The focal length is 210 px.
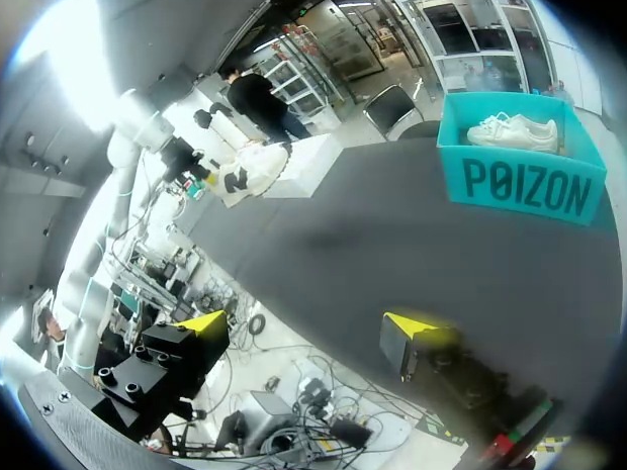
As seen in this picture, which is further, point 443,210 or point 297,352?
point 297,352

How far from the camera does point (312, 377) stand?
101.6 centimetres

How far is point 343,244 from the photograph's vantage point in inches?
22.17

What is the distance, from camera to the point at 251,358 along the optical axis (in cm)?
147.0

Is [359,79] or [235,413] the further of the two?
[359,79]

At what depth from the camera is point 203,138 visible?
404.2cm

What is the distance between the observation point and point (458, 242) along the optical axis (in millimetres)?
368

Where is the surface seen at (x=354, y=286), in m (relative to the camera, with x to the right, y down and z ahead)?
(0.093, 0.116, 0.467)

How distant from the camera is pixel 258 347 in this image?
1505 millimetres

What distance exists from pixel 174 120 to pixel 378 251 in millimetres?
5075

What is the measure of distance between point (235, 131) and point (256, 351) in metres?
4.784

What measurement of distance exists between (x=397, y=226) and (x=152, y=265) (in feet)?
14.057

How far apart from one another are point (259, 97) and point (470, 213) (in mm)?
2386

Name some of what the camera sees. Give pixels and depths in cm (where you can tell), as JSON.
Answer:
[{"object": "teal box", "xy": [522, 166]}, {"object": "sneaker", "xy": [249, 169], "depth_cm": 48.0}]

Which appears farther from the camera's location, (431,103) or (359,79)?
(359,79)

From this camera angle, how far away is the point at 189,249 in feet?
12.463

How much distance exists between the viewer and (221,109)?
407.2 cm

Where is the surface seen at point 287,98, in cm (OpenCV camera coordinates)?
(-52.2, -288.2, 382.1)
